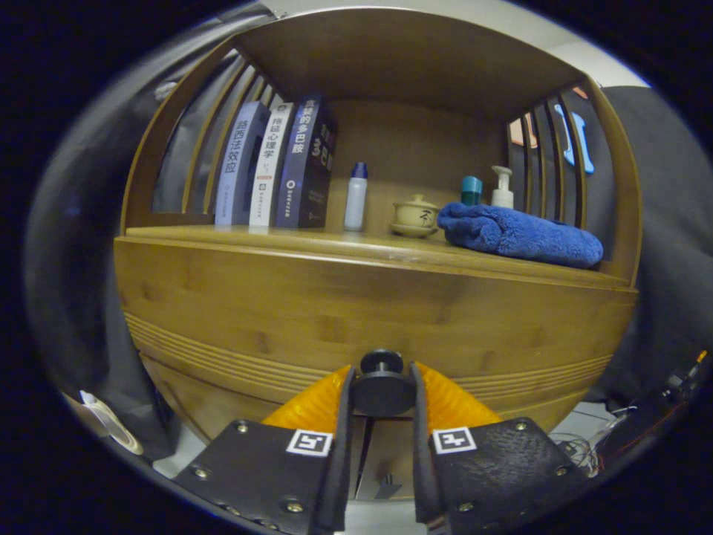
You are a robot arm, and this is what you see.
- Let me know the depth of pixel 361,154. Report lengths in centimeters.
- 47.1 centimetres
- Can you see a teal-capped bottle?
- yes
- Does the pump bottle or pixel 527,266 sit farther from the camera?
- the pump bottle
